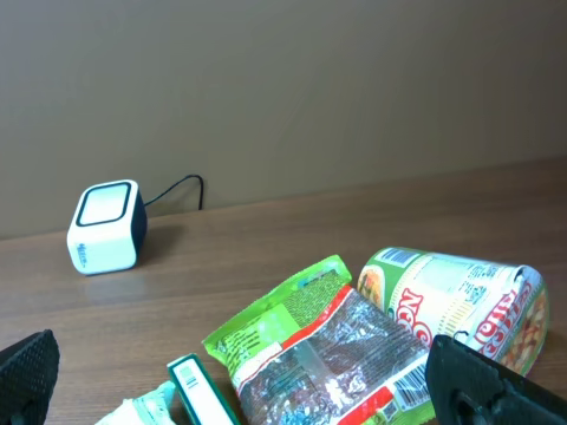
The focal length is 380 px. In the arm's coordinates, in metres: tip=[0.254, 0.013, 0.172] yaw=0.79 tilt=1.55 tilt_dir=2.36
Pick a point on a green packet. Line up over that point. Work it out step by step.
Green packet: pixel (325, 365)
Where the gripper would land: below the image
Offset right in the image ≈ 0.032 m
Offset up in the image ≈ 0.117 m
Image right, in the arm's axes = (cos(yaw), sin(yaw)) = (cos(0.79), sin(0.79)) = (0.704, 0.710)
Image up, in the arm's axes = (-sin(yaw), cos(yaw)) = (-0.710, 0.704)
Move = offset right × image right + offset up × image up = 0.032 × (0.704, 0.710) + 0.117 × (-0.710, 0.704) = (-0.061, 0.105) m
New position = tip + move = (0.254, 0.013) + (-0.061, 0.105) = (0.193, 0.118) m
Length of the move = √((-0.061)² + 0.105²) = 0.121 m
Lined up already (within 0.02 m)? 0.121 ≥ 0.02, so no
